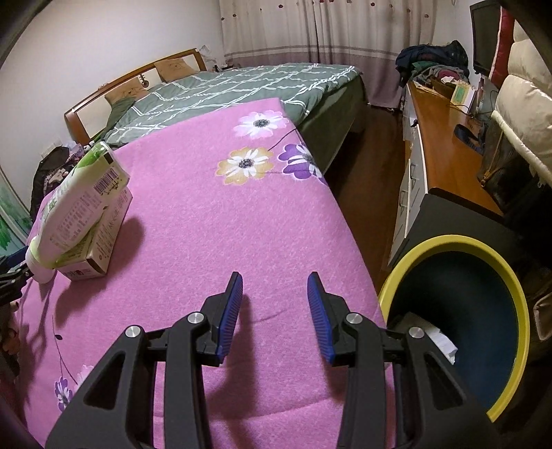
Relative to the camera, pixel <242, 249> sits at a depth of 0.152 m.
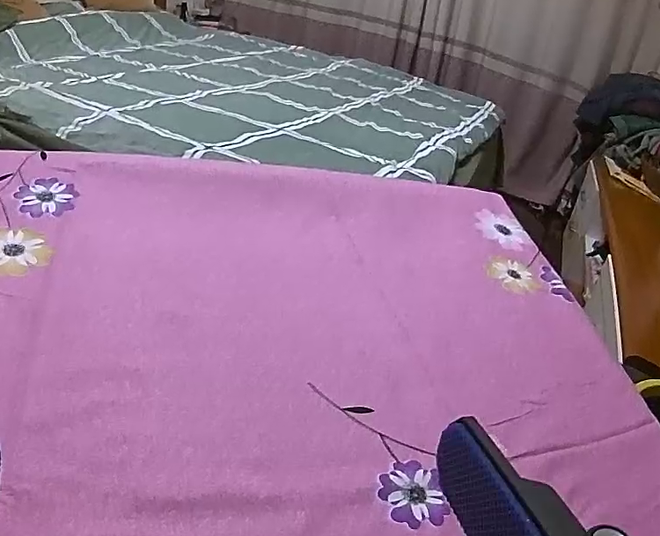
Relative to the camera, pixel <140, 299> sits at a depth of 0.384 m.
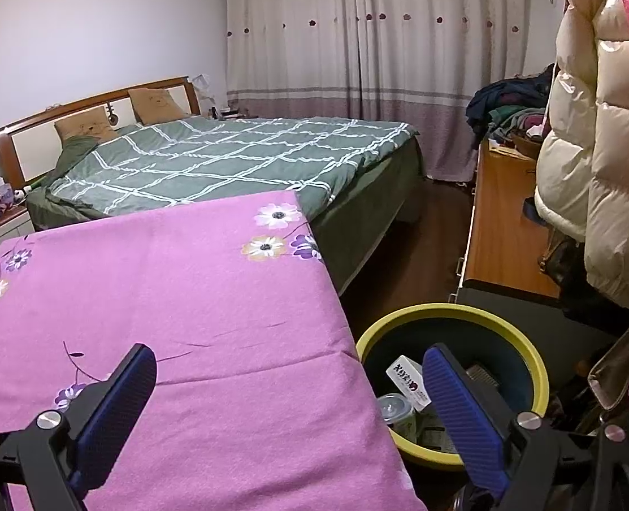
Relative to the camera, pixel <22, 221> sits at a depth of 1.527 m.
